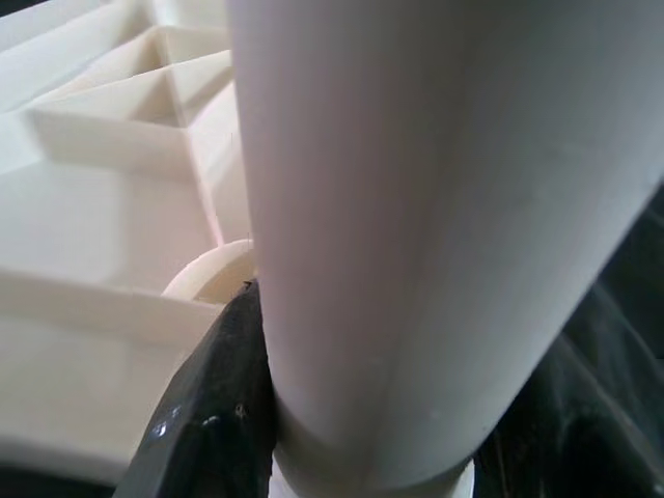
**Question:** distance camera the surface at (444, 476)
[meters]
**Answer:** 0.063

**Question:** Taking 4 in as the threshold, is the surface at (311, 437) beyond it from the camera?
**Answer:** no

